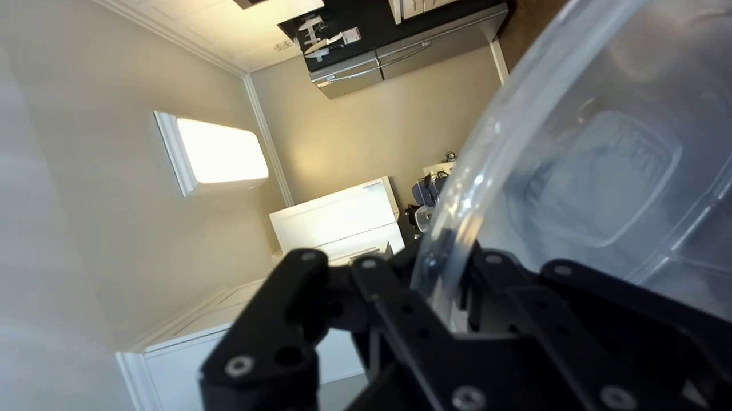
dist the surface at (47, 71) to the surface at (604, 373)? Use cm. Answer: 209.8
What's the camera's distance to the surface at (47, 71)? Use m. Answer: 1.632
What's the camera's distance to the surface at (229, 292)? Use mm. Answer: 2302
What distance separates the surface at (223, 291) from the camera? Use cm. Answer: 231.5
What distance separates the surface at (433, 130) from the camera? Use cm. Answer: 356.0
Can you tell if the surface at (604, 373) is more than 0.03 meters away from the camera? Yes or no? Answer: Yes.
